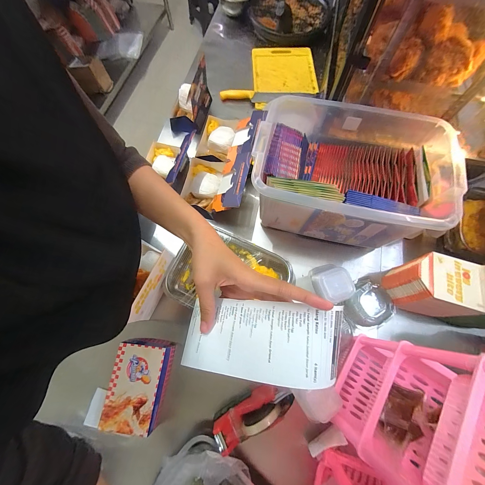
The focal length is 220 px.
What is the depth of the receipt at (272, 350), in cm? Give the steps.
Edges: (186, 337), (340, 351)
Actual size ≈ 17.1 cm
Apparent size = √((340 - 186)² + (351 - 337)²) = 155 px
Distance from the camera = focal length × actual size / apparent size = 220 × 17.1 / 155 = 24.3 cm
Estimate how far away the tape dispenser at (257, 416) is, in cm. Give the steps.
Edges: (216, 444), (290, 391)
Actual size ≈ 20.0 cm
Apparent size = √((290 - 216)² + (444 - 391)²) = 91 px
Distance from the camera = focal length × actual size / apparent size = 220 × 20.0 / 91 = 48.4 cm
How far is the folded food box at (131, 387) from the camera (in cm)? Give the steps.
Edges: (149, 338), (123, 435)
Actual size ≈ 24.0 cm
Apparent size = √((149 - 123)² + (435 - 338)²) = 100 px
Distance from the camera = focal length × actual size / apparent size = 220 × 24.0 / 100 = 52.8 cm
